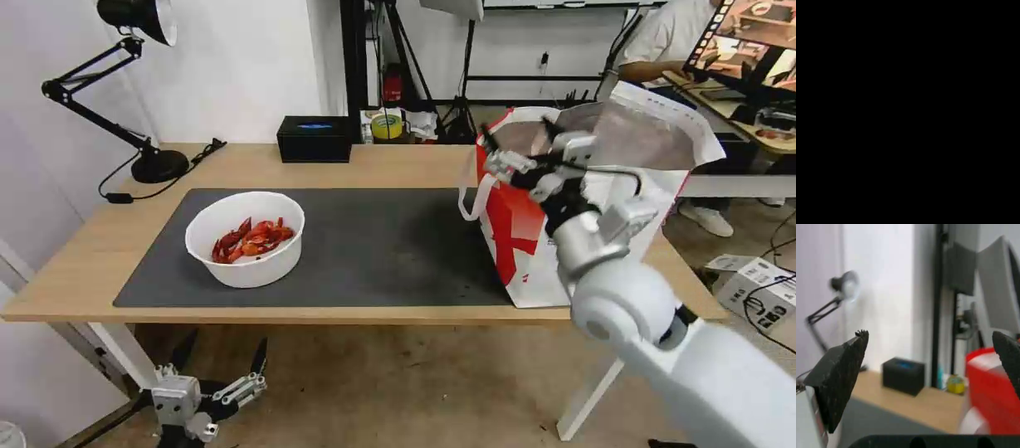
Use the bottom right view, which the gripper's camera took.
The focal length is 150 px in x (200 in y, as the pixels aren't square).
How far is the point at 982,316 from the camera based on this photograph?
8.662 feet

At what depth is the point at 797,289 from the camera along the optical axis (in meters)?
1.170

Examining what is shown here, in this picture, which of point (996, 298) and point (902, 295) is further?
point (996, 298)

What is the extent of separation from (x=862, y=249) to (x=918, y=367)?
2.103 feet

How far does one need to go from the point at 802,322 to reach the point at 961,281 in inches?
46.92

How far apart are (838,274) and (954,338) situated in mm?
1039

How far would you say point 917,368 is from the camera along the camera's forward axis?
74.6cm

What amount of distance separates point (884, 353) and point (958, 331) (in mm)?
1211

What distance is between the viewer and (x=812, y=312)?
1.210 meters

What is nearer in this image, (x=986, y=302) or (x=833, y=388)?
(x=833, y=388)

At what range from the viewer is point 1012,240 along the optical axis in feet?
7.366

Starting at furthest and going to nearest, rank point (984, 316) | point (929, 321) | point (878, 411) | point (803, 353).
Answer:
1. point (984, 316)
2. point (803, 353)
3. point (929, 321)
4. point (878, 411)

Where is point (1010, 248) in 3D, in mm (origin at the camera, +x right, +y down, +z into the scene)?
(966, -622, 1353)

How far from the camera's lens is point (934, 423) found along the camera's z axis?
0.561m

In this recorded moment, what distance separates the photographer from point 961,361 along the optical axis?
70.35 inches

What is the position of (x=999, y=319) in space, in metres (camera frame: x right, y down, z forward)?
(1.025, -0.138, 1.629)

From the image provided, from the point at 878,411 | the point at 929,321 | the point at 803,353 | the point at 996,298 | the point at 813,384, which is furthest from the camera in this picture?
the point at 996,298

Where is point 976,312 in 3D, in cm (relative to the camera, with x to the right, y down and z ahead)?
(125.0, -32.3, 268.5)

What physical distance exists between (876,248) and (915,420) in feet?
2.400

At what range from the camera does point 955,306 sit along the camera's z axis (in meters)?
1.333

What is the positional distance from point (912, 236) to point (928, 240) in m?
0.167

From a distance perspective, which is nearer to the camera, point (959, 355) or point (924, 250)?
point (924, 250)

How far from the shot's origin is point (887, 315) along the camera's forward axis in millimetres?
908
